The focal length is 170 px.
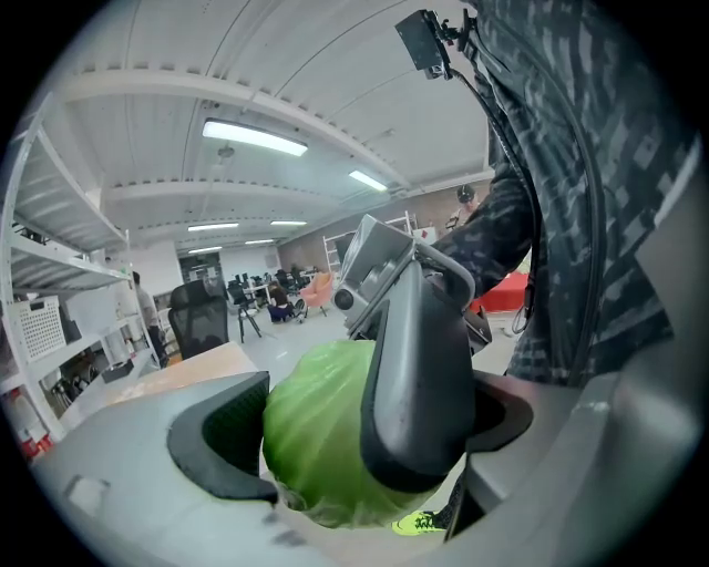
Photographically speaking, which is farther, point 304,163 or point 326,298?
point 326,298

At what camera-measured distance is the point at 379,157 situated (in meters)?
2.662

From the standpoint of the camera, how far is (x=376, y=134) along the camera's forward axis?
2.023 metres

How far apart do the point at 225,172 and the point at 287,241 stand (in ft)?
13.226

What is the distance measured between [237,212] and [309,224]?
238.0cm

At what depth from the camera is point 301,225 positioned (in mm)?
5406

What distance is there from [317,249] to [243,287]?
9.068ft

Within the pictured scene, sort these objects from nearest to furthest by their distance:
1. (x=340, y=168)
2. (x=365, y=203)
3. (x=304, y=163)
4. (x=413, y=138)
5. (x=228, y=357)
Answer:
(x=228, y=357), (x=413, y=138), (x=304, y=163), (x=340, y=168), (x=365, y=203)

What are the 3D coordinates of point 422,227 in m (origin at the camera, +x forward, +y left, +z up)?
(4.096, -1.706, 1.525)

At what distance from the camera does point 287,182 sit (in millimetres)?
3020

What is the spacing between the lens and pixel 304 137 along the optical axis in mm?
1836

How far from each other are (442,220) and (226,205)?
5275 mm

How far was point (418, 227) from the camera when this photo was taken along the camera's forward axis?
13.584 ft

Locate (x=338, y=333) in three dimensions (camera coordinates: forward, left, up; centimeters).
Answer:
(249.0, 29.4, -74.4)

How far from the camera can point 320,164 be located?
264.7 centimetres

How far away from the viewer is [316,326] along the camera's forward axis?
293.0 cm

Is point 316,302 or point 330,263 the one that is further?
point 330,263
